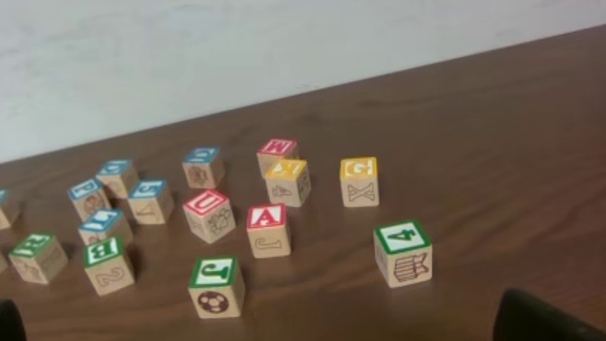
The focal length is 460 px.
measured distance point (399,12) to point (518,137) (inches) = 10
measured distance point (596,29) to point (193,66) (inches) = 21
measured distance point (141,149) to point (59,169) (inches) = 4
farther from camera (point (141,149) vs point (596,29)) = point (596,29)
